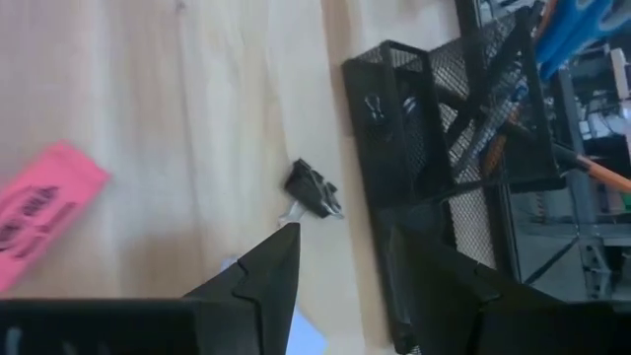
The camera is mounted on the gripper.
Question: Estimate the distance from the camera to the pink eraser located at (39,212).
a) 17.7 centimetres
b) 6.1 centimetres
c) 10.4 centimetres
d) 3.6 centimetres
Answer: c)

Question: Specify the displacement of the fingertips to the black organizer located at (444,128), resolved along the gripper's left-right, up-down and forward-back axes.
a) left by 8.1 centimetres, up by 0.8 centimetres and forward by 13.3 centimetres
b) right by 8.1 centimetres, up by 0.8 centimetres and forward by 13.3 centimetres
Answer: b)

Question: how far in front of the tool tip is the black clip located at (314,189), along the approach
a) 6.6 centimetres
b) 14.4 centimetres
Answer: a)

